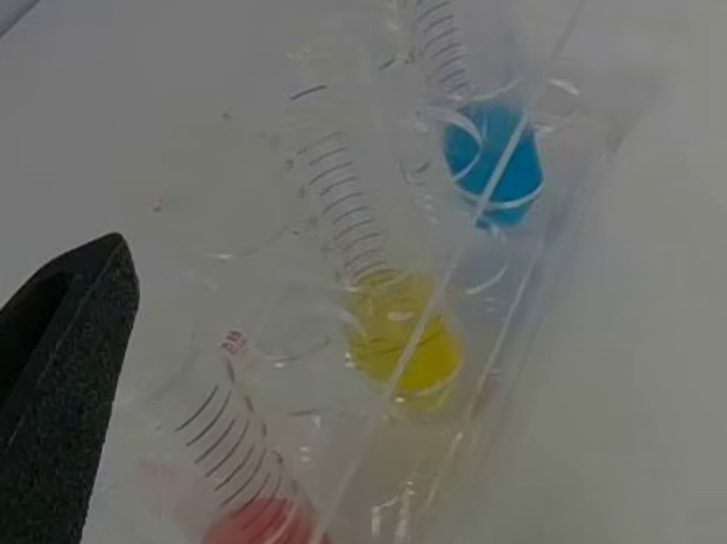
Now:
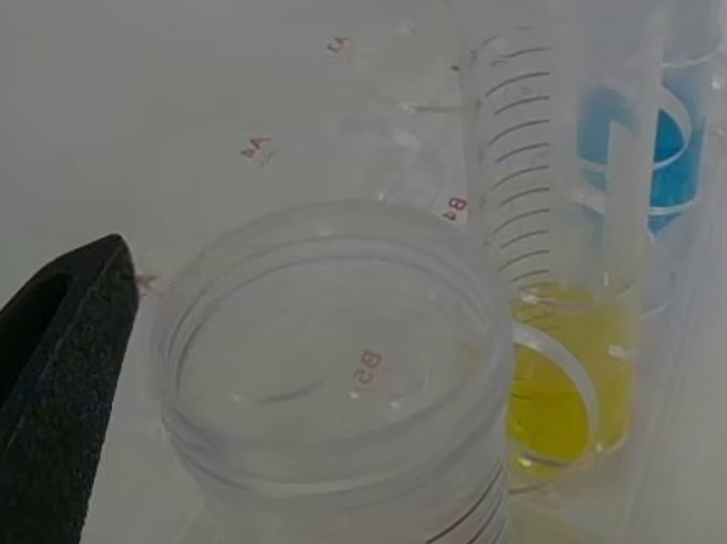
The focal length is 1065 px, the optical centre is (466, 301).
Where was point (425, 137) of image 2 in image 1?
[359, 150]
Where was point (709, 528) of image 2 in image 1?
[548, 436]
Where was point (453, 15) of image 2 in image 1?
[391, 41]
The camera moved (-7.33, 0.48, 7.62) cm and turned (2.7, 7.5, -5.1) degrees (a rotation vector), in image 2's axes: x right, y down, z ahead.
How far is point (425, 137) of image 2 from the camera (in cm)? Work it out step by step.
Same point in image 1: (359, 150)
Lens distortion: small
Corrected for the turn = (359, 150) rotated by (-2.7, -7.5, 5.1) degrees = (229, 183)
Shift in x = 229 - 425 = -196 px
Pixels from centre = 229 - 466 = -237 px
Depth = (focal length * move right - pixels from centre * move ahead) / shift = (1065 * (-7.33) - (-237) * 7.62) / (-196) = (-7806.45 - (-1805.94)) / (-196) = -6000.51 / (-196) = 30.6 cm
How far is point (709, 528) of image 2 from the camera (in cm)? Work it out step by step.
Same point in image 1: (548, 436)
Lens distortion: small
Corrected for the turn = (548, 436) rotated by (-2.7, -7.5, 5.1) degrees = (394, 488)
Shift in x = 394 - 709 = -315 px
Pixels from centre = 394 - 466 = -72 px
Depth = (focal length * move right - pixels from centre * move ahead) / shift = (1065 * (-7.33) - (-72) * 7.62) / (-315) = (-7806.45 - (-548.64)) / (-315) = -7257.81 / (-315) = 23.0 cm
